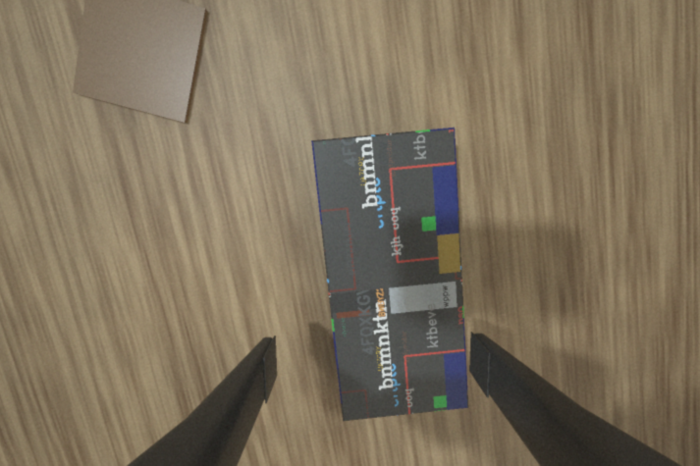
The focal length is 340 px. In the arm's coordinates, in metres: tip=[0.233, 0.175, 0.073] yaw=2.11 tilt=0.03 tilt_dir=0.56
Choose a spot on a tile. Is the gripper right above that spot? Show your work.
Tile: pixel (140, 52)
Where the gripper would land: (371, 337)
Gap right in the image ≈ -0.102 m
Gap up in the image ≈ 0.125 m
Image right, in the arm's axes = (cos(yaw), sin(yaw)) = (cos(2.11), sin(2.11)) = (-0.513, 0.858)
Image up, in the arm's axes = (-sin(yaw), cos(yaw)) = (-0.858, -0.513)
Move = gap right * image right + gap up * image up = -0.102 * (-0.513, 0.858) + 0.125 * (-0.858, -0.513) = (-0.055, -0.152) m
New position = tip + move = (0.233, 0.175) + (-0.055, -0.152) = (0.178, 0.023) m
Length of the move = sqrt((-0.055)^2 + (-0.152)^2) = 0.162 m
Lined up (within 0.02 m)? 0.162 >= 0.02, so no
